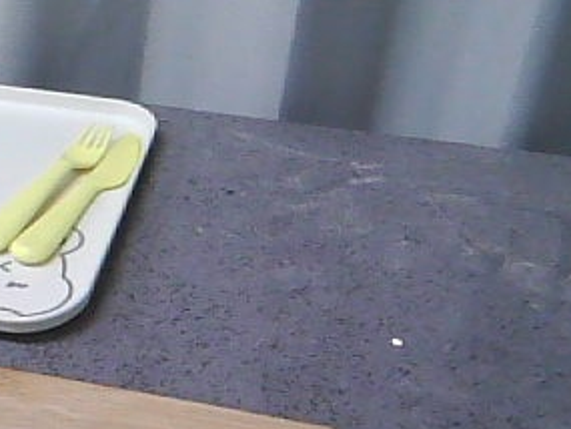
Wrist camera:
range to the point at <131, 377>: 44.6 centimeters
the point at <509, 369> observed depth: 49.1 centimeters
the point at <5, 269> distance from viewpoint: 50.0 centimeters
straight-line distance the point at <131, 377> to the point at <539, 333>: 21.2 centimeters
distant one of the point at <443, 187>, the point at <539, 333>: The point at <443, 187>
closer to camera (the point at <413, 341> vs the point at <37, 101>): The point at <413, 341>
